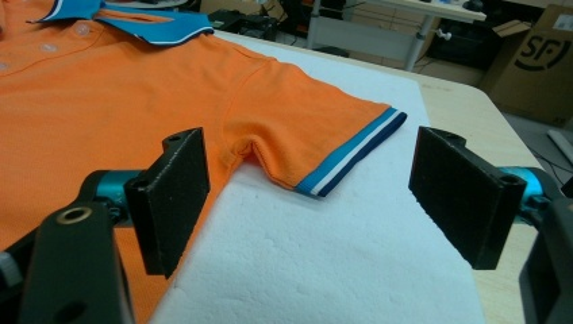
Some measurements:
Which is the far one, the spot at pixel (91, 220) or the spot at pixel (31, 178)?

the spot at pixel (31, 178)

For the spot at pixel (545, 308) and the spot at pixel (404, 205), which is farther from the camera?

the spot at pixel (404, 205)

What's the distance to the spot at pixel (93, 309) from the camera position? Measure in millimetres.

44 millimeters

